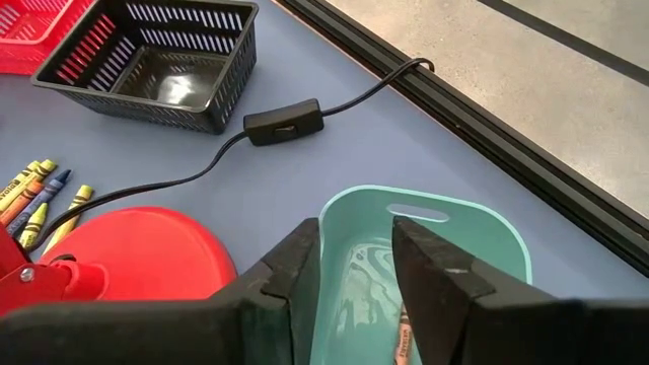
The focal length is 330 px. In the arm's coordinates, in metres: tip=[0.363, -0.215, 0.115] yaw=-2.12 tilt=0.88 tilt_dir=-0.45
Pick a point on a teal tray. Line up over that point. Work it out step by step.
Teal tray: at (359, 304)
Spot straight below the gripper: (363, 299)
Gap right in the picture ≈ -0.002 m
Gap up in the picture ≈ -0.002 m
Picture right, in the arm's axes = (cos(yaw), sin(yaw)) = (cos(-2.12), sin(-2.12)) = (-0.522, -0.853)
Picture up, in the arm's axes = (-sin(yaw), cos(yaw)) = (0.853, -0.522)
Move = gap right * picture right + gap up * picture up = -0.002 * (-0.522, -0.853) + (-0.002) * (0.853, -0.522) = (-0.001, 0.003) m
New position = tip + move = (0.363, -0.215) + (-0.001, 0.003) = (0.362, -0.212) m
Distance to move = sqrt((-0.001)^2 + 0.003^2) = 0.003 m
Lined up before the move (within 0.02 m)? 0.003 < 0.02, so yes
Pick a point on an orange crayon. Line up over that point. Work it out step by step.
Orange crayon: at (34, 187)
Spot straight below the gripper: (363, 299)
Gap right in the picture ≈ -0.262 m
Gap up in the picture ≈ 0.088 m
Picture right, in the arm's axes = (cos(yaw), sin(yaw)) = (cos(-2.12), sin(-2.12)) = (-0.522, -0.853)
Picture up, in the arm's axes = (-sin(yaw), cos(yaw)) = (0.853, -0.522)
Move = gap right * picture right + gap up * picture up = -0.262 * (-0.522, -0.853) + 0.088 * (0.853, -0.522) = (0.212, 0.178) m
New position = tip + move = (0.363, -0.215) + (0.212, 0.178) = (0.575, -0.037) m
Distance to move = sqrt(0.212^2 + 0.178^2) = 0.277 m
Lined up before the move (within 0.02 m)? 0.277 >= 0.02, so no
